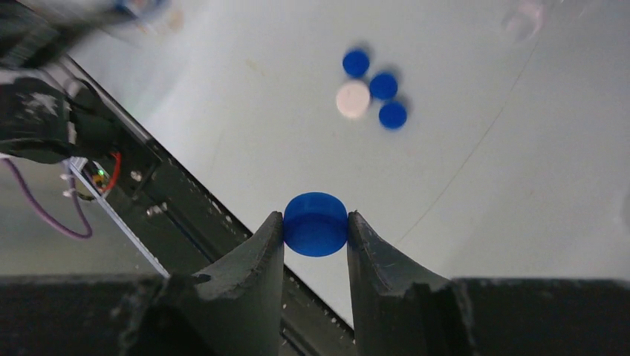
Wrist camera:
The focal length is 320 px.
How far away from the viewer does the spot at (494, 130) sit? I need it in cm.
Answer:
Depth: 32.5 cm.
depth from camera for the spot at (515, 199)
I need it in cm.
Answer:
Close to 31.7 cm.
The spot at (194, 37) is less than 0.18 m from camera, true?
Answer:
Nope.
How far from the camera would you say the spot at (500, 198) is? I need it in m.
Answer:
Approximately 0.321 m.
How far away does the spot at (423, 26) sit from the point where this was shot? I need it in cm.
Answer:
35.1 cm.
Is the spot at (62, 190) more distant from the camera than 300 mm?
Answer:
Yep.
